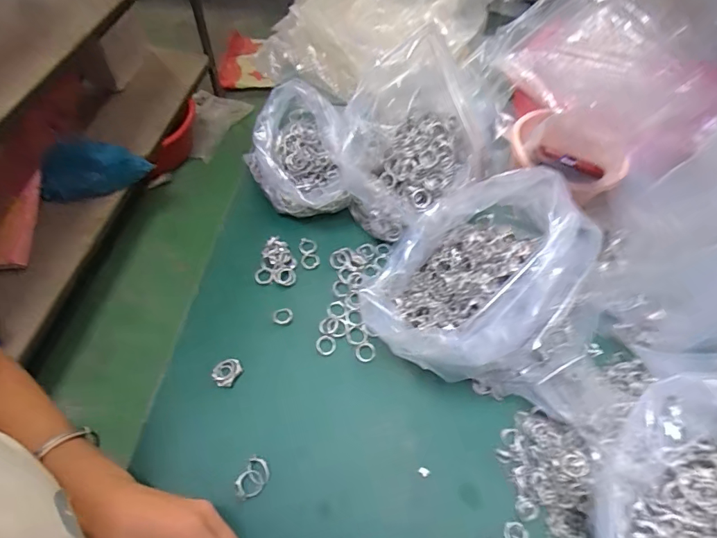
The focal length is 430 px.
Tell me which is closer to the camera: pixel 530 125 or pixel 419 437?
pixel 419 437

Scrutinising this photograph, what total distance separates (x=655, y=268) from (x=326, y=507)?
1.483 feet

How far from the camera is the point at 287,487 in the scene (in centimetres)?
38.9

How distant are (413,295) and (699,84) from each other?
0.528 meters

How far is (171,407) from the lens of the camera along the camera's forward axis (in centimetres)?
40.9

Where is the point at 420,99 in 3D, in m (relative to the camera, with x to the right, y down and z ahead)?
(0.095, -0.259, 0.661)

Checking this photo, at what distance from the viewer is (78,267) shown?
1.190m

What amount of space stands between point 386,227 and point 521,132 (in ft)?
0.745

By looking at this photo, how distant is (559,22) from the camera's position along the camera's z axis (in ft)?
2.039

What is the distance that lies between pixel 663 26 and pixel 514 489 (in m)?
0.684

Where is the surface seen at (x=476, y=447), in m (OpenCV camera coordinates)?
(0.114, 0.173, 0.418)

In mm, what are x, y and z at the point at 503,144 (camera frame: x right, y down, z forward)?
(221, -189, 658)

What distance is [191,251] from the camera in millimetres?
1638

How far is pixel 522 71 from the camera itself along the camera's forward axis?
0.606 metres

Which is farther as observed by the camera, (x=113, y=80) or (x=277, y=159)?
(x=113, y=80)

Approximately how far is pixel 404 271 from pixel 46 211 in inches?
45.29

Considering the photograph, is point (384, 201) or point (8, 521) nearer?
point (8, 521)

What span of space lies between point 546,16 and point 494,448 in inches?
22.88

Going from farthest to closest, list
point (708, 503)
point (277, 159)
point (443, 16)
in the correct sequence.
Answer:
point (443, 16) > point (277, 159) > point (708, 503)

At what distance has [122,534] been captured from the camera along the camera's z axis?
0.306 metres

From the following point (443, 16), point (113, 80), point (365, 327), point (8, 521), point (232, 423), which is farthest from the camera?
point (113, 80)

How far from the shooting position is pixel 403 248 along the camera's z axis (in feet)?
1.483

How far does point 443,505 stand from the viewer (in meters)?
0.392
